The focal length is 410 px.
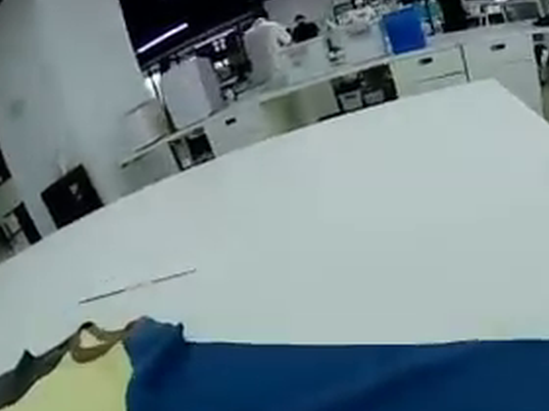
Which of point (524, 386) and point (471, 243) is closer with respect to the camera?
point (524, 386)

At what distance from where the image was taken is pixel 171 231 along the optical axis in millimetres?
726

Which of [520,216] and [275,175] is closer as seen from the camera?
[520,216]

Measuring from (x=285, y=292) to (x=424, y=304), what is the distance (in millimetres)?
142

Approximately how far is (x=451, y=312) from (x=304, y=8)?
21.495 ft

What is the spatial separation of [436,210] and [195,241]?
1.193 feet

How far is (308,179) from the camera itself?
66.4 cm

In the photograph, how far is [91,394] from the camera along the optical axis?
1.187 ft

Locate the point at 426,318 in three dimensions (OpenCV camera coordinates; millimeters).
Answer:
(105, 80, 269)

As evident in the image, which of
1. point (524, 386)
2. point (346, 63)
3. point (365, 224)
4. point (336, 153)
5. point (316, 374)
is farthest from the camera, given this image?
point (346, 63)

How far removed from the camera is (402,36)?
2137mm

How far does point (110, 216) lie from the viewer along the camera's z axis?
1139 millimetres

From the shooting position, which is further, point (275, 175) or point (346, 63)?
point (346, 63)

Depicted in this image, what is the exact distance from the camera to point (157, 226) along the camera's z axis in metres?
0.803

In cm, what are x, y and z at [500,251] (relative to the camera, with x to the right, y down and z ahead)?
(18.1, 3.6, 29.5)

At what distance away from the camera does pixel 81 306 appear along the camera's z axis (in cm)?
60.9

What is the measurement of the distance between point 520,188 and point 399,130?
379 mm

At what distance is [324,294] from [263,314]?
0.060 meters

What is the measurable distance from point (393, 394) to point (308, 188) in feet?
1.386

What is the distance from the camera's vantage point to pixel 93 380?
0.385 metres

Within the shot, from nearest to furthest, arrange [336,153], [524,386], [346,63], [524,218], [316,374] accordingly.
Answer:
[524,386] < [316,374] < [524,218] < [336,153] < [346,63]

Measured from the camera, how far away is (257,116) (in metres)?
2.419

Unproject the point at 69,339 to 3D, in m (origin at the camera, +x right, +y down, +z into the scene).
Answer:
(-0.302, 0.170, 0.513)
